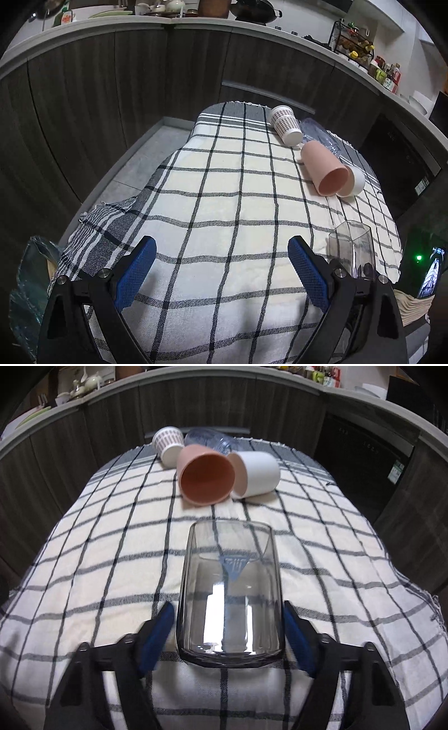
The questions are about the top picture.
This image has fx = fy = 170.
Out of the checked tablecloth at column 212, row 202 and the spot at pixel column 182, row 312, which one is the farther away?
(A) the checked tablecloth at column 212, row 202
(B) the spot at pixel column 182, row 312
(A) the checked tablecloth at column 212, row 202
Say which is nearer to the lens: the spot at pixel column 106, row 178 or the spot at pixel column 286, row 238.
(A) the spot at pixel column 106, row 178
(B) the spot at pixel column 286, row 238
(B) the spot at pixel column 286, row 238
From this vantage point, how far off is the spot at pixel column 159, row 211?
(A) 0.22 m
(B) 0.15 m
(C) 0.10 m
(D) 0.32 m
(A) 0.22 m
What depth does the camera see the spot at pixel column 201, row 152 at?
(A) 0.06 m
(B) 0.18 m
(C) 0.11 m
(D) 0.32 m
(D) 0.32 m
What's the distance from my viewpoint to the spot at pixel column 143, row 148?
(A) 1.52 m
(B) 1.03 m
(B) 1.03 m
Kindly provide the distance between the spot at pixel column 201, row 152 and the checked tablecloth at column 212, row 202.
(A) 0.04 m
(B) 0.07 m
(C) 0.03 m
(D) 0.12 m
(D) 0.12 m
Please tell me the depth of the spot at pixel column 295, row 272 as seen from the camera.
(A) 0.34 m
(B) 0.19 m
(B) 0.19 m
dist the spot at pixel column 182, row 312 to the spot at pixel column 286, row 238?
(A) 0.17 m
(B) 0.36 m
(A) 0.17 m
